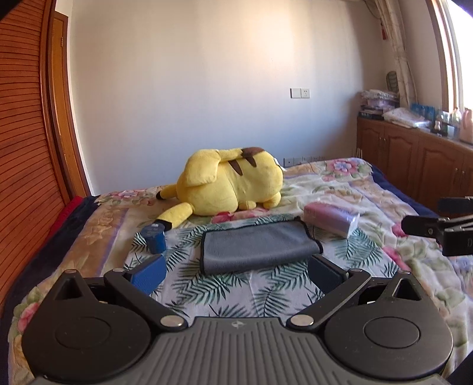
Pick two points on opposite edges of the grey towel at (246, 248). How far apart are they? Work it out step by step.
Real span ~ 28.3 cm
Edges: (200, 255), (313, 239)
Apparent span = sqrt((313 - 200)**2 + (255 - 239)**2) = 114 px
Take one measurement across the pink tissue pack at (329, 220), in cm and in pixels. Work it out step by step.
Real span ~ 7.6 cm
Edges: (326, 231), (334, 205)
Apparent span = sqrt((334 - 326)**2 + (231 - 205)**2) = 27 px
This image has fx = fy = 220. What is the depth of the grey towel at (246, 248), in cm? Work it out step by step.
Depth = focal length * real span / apparent span = 220 * 28.3 / 114 = 54.6 cm
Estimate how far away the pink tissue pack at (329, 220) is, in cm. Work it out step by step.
Depth = focal length * real span / apparent span = 220 * 7.6 / 27 = 61.9 cm
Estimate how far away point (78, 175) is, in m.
1.451
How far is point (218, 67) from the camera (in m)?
1.415
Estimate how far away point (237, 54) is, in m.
1.385
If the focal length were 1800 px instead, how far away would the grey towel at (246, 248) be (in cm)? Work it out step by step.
Depth = focal length * real span / apparent span = 1800 * 28.3 / 114 = 446.8 cm
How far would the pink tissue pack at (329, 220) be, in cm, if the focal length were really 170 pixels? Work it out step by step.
Depth = focal length * real span / apparent span = 170 * 7.6 / 27 = 47.9 cm
